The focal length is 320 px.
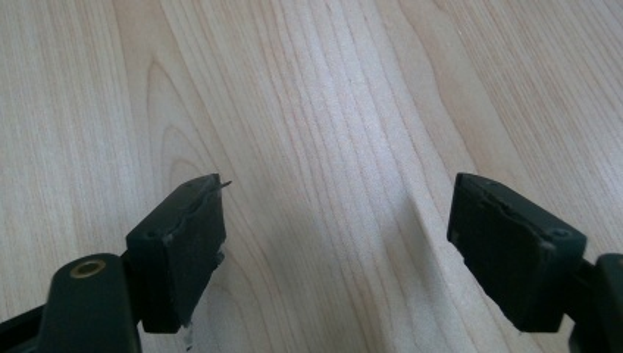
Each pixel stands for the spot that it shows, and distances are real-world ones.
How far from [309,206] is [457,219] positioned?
0.183ft

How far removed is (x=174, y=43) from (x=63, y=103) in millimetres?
52

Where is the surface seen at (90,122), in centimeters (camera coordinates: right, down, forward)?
(-9.2, -2.2, 13.2)

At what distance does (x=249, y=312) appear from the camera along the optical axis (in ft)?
0.39

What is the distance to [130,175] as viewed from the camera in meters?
0.13

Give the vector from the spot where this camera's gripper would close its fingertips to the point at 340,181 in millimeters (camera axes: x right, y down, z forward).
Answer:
(3, -4, 16)

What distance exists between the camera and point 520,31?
14.2 cm

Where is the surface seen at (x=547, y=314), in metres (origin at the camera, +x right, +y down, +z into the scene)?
(0.049, 0.029, 0.066)

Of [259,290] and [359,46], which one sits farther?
[359,46]

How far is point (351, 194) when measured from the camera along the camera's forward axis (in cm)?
12.7

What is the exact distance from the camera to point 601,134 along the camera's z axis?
0.436 feet

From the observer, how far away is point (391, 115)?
0.440 ft

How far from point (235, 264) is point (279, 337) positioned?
3.1 centimetres

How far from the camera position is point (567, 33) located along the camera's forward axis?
0.466 ft

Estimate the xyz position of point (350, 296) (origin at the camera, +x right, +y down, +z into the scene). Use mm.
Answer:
(15, 45, 120)

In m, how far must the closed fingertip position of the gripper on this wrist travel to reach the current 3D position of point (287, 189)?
0.02

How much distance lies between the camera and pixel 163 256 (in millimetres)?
63

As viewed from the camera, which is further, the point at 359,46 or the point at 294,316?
the point at 359,46

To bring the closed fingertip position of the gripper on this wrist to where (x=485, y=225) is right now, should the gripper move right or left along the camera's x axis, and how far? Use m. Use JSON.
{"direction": "right", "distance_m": 0.034}

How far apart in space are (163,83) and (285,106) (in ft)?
0.17

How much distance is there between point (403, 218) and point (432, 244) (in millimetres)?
15

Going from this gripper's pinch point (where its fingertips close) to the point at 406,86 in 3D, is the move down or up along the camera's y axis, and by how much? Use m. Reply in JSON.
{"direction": "up", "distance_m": 0.045}

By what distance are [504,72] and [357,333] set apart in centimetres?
12.5

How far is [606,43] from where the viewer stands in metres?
0.14
